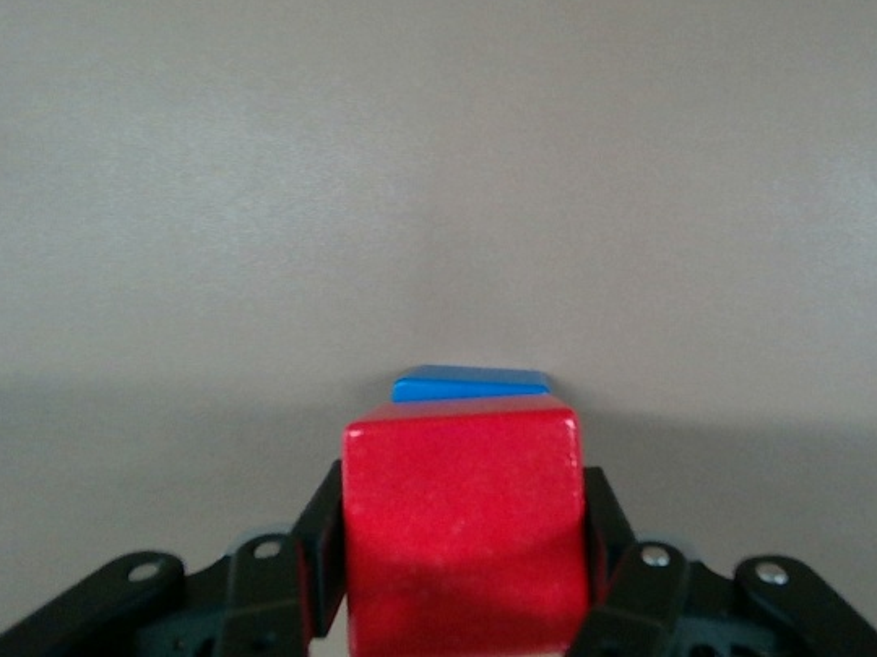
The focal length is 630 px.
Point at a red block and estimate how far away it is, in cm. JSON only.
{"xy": [462, 524], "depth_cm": 13.5}
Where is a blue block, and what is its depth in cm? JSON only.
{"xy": [471, 385], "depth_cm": 19.6}
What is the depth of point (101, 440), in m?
0.239
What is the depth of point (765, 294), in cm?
24.0
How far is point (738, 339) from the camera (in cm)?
23.9
